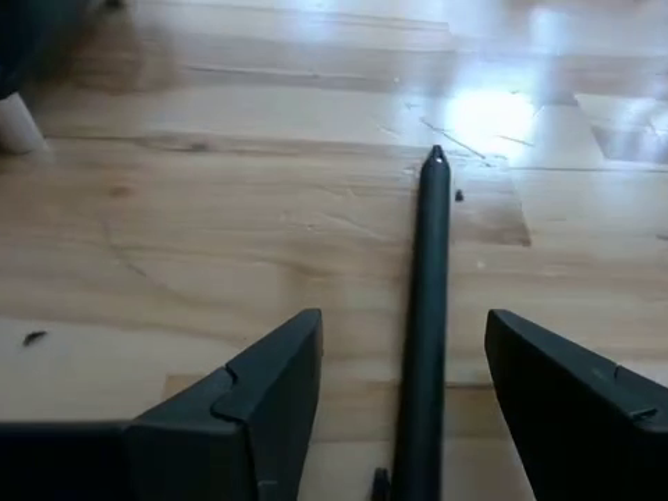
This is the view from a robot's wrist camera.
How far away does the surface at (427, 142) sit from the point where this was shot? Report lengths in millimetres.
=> About 164 mm
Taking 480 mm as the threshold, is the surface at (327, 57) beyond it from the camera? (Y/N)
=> N
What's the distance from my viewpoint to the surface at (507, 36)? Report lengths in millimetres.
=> About 218 mm
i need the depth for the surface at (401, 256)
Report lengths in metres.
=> About 0.132 m
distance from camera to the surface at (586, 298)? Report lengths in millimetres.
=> About 124 mm
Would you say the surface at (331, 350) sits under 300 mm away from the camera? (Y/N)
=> Y
